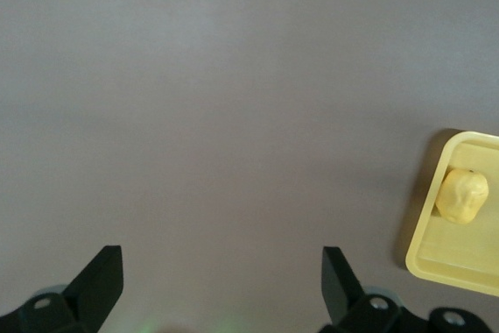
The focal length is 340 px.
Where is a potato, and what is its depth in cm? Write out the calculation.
Position in the image: (463, 196)
Edges: (449, 221), (474, 171)
Span in the image = sqrt((474 - 449)^2 + (221 - 171)^2) = 56 px
True span ≈ 8.6 cm
Depth = focal length * true span / span in the image = 340 * 8.6 / 56 = 52.2 cm
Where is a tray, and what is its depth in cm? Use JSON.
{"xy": [488, 266], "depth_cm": 57.5}
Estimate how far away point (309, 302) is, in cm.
63.6
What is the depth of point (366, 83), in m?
0.546
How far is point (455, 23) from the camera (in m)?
0.509
